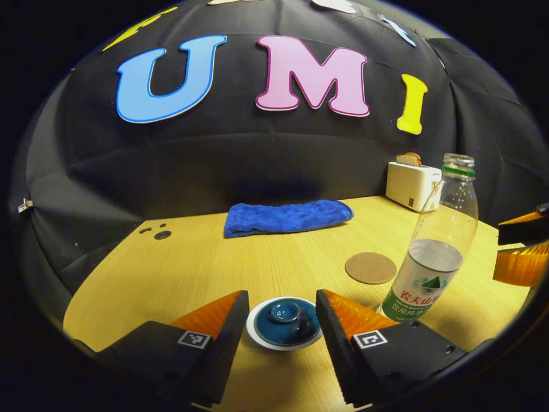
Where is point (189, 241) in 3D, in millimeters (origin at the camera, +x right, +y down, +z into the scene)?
(-219, 102, 424)

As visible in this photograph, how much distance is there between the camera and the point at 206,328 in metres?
0.082

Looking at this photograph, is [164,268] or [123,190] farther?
[123,190]

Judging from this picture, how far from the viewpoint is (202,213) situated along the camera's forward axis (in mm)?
566

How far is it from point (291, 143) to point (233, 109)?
199mm

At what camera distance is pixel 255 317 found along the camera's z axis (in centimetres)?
14.8

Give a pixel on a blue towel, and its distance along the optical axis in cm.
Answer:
[286,217], 51.3 cm

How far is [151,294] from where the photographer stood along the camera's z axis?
224mm

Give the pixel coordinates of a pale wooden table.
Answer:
(209, 269)

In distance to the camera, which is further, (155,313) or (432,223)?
(155,313)

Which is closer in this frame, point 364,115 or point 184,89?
point 184,89

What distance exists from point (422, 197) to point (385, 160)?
212 mm

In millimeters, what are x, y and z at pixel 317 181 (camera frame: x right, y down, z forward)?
(140, -90, 572)

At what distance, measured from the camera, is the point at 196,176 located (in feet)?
1.610

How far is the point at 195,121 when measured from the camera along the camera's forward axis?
0.401 metres

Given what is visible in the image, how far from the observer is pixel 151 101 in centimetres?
32.1

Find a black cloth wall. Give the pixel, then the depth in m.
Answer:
(266, 154), 0.497 m

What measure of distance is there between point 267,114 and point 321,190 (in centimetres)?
32.2

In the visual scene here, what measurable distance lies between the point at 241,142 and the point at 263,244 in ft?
1.021

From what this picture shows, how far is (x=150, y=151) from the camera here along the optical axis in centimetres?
40.9
